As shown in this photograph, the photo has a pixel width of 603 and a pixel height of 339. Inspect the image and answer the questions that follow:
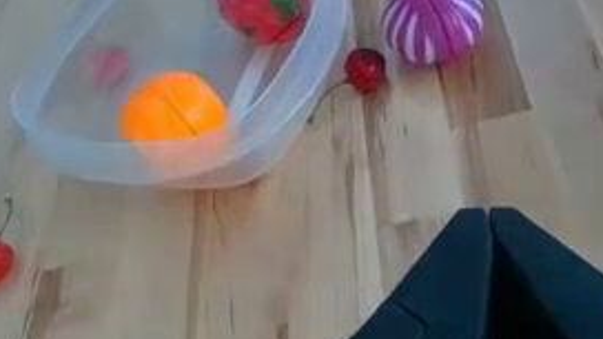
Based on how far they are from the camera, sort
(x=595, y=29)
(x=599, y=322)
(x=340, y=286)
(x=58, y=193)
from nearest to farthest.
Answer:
(x=599, y=322) < (x=340, y=286) < (x=595, y=29) < (x=58, y=193)

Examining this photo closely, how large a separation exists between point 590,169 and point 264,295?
163mm

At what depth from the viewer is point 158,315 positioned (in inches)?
14.09

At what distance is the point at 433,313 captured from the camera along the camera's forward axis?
0.234 feet

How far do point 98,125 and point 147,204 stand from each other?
0.246ft

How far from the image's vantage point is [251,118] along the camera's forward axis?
354 mm

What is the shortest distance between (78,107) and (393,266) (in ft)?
0.725

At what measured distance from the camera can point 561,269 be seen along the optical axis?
81 millimetres

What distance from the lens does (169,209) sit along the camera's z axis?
15.62 inches

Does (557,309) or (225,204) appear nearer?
(557,309)

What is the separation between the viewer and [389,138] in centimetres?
37.7

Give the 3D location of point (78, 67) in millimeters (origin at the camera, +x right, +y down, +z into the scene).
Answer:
(-128, -61, 448)

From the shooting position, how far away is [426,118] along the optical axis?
0.377 meters

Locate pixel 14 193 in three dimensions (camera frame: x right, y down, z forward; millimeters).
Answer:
(-159, 13, 442)

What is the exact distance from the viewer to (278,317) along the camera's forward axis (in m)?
0.336

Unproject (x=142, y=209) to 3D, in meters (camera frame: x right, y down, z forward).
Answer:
(-0.081, 0.020, 0.403)

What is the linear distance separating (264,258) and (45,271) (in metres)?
0.119

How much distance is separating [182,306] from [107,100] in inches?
6.41

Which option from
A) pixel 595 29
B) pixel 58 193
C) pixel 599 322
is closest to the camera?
pixel 599 322

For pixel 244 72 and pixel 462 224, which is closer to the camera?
pixel 462 224

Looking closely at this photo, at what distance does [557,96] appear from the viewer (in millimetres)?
357

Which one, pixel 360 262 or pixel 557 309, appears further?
pixel 360 262

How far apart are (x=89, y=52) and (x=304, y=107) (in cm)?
15.6
